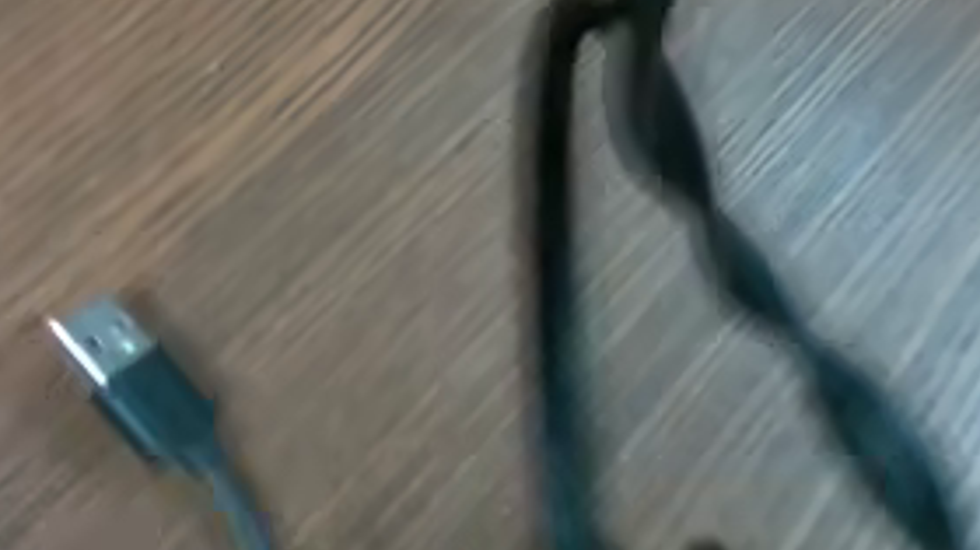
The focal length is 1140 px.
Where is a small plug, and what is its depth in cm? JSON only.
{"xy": [145, 394], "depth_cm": 18.3}
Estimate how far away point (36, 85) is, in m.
0.197
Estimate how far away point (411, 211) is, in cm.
21.1
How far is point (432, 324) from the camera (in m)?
0.204
